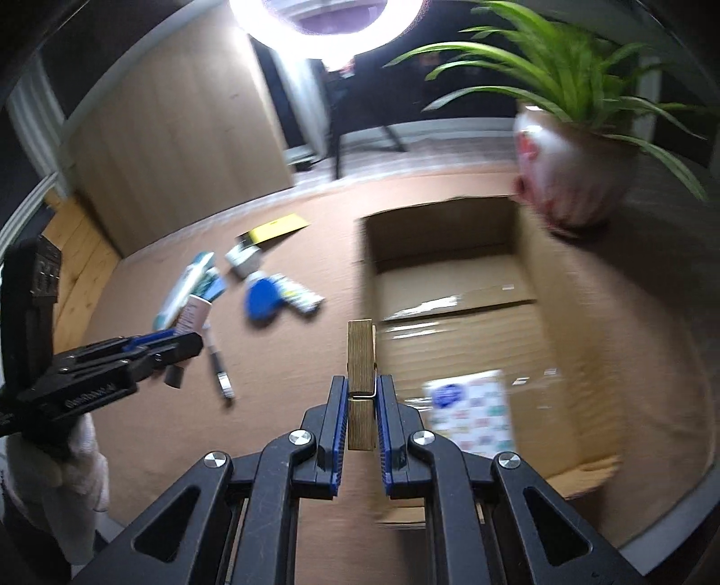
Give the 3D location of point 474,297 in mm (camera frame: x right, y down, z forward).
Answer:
(110, -15, 252)

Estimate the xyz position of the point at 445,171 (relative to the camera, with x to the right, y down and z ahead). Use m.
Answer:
(0.135, -0.226, 0.391)

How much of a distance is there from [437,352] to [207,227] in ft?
1.616

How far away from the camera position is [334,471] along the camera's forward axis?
68 millimetres

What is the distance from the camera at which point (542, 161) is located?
21.4cm

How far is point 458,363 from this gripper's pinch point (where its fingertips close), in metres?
0.126

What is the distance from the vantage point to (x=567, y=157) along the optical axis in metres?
0.184

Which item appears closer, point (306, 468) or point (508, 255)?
point (306, 468)

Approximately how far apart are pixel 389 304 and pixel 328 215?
19.0cm

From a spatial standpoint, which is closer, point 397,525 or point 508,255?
point 397,525

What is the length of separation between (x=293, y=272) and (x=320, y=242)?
55 mm

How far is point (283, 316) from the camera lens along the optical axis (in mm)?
302

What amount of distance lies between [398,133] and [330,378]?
0.511 metres

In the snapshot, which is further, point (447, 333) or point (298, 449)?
point (447, 333)

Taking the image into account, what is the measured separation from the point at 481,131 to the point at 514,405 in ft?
1.828

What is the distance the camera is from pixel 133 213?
1.542 feet

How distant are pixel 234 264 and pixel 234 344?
11.7 centimetres

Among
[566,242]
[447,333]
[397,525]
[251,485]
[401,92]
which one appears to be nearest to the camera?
[251,485]

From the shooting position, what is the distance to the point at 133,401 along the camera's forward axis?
0.288 metres

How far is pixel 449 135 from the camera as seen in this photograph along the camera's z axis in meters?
0.469

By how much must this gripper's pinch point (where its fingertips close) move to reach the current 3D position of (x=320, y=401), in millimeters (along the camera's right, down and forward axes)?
(-38, 43, 110)

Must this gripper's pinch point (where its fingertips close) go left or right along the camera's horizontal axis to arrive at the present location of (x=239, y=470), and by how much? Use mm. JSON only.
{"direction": "left", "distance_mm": 35}

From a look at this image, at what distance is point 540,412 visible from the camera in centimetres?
18.0

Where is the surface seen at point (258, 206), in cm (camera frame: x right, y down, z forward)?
(-18.9, -19.5, 46.2)

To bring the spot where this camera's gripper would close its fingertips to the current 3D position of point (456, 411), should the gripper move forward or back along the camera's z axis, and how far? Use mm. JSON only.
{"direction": "forward", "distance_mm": 44}

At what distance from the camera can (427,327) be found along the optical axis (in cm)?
25.0

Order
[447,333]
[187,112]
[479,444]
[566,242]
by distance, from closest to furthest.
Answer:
[479,444] → [447,333] → [566,242] → [187,112]
